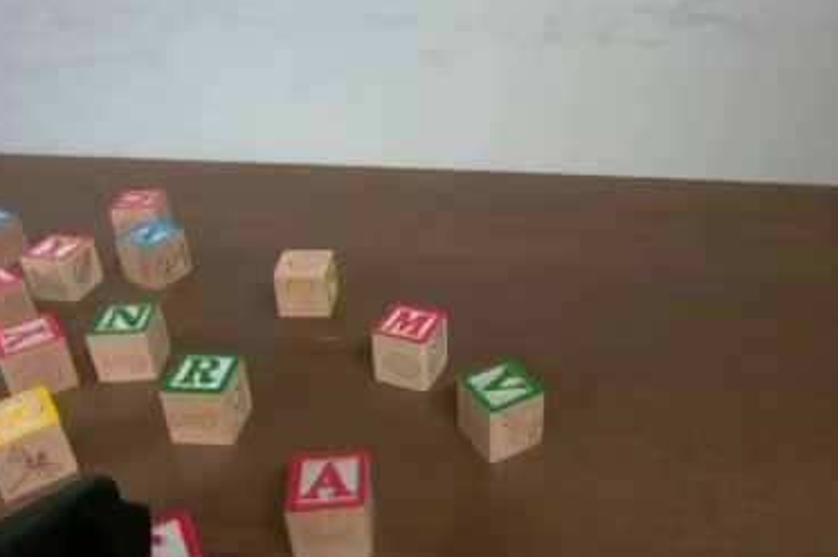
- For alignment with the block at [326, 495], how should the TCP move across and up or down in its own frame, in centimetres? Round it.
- 6 cm to the left, 13 cm down
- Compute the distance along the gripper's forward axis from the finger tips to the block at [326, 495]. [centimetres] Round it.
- 14 cm
